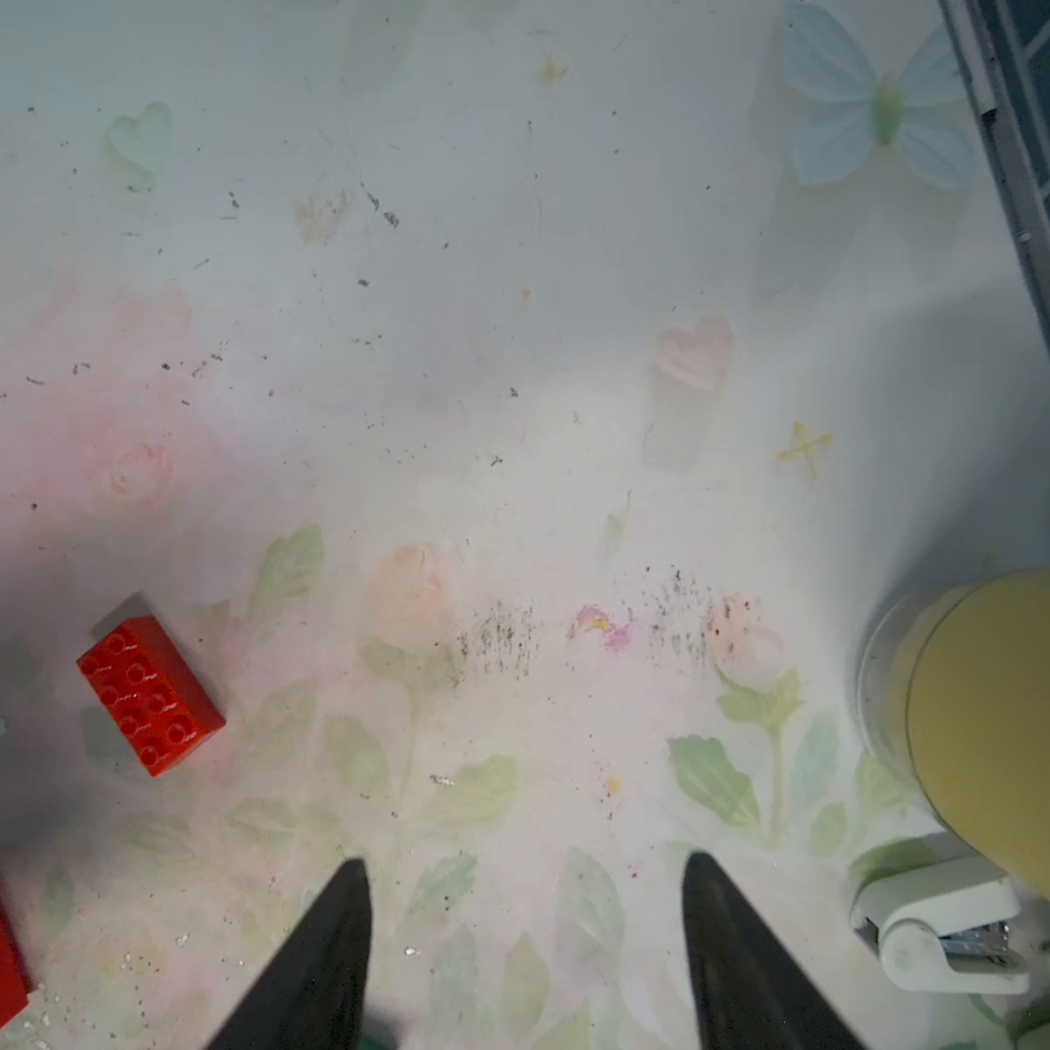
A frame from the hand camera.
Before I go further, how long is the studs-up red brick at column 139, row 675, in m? 0.065 m
